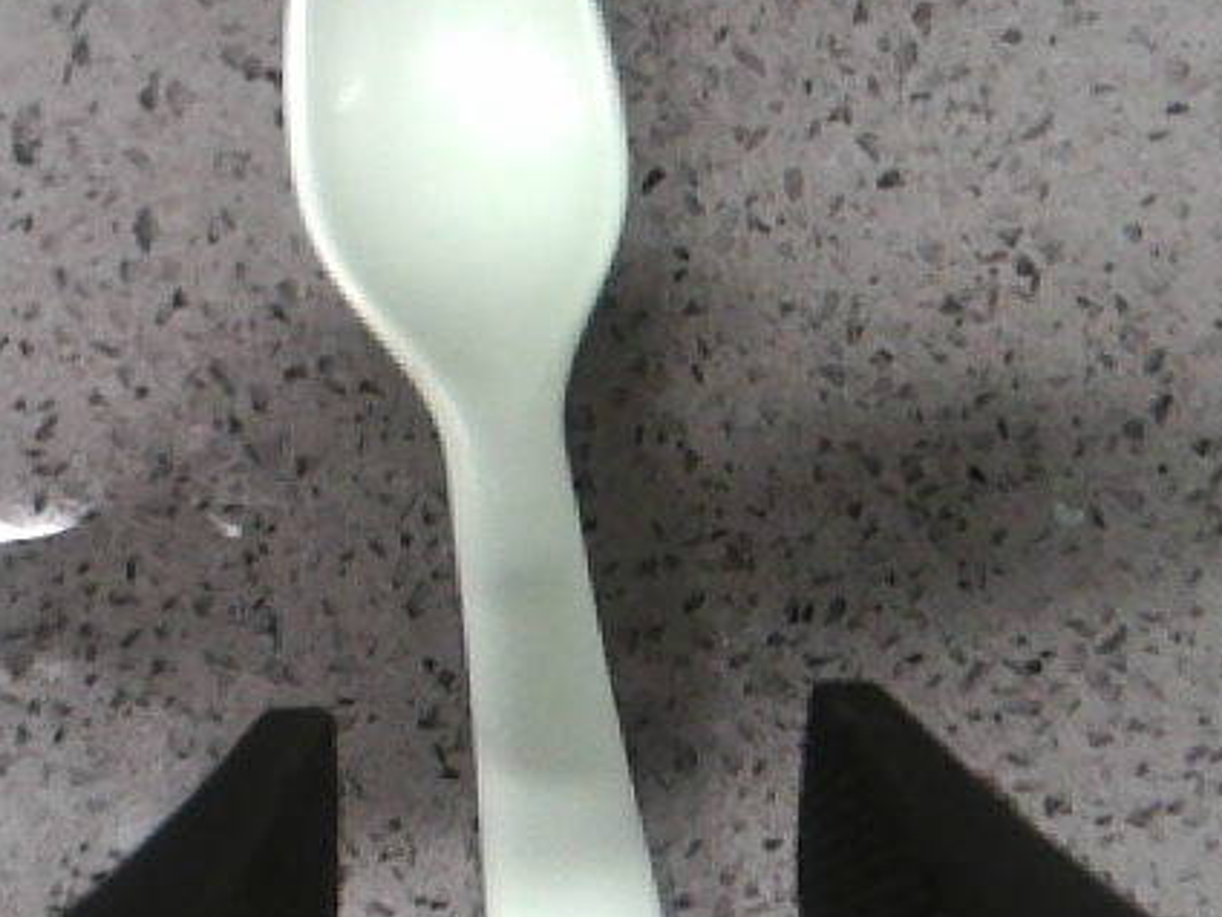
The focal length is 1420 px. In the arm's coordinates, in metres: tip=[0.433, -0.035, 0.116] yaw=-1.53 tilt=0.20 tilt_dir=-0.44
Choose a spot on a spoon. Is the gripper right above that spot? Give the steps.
Spoon: at (468, 122)
Going straight down, the gripper lands at: (539, 679)
Offset right in the picture ≈ -0.008 m
Offset up in the picture ≈ 0.056 m
Picture right, in the arm's axes = (cos(yaw), sin(yaw)) = (cos(-1.53), sin(-1.53)) = (0.041, -0.999)
Picture up, in the arm's axes = (-sin(yaw), cos(yaw)) = (0.999, 0.041)
Move = offset right × picture right + offset up × picture up = -0.008 × (0.041, -0.999) + 0.056 × (0.999, 0.041) = (0.056, 0.010) m
Target = tip + move = (0.433, -0.035) + (0.056, 0.010) = (0.489, -0.025) m
Distance to move = √(0.056² + 0.010²) = 0.057 m
Lined up (within 0.02 m)? 0.057 ≥ 0.02, so no
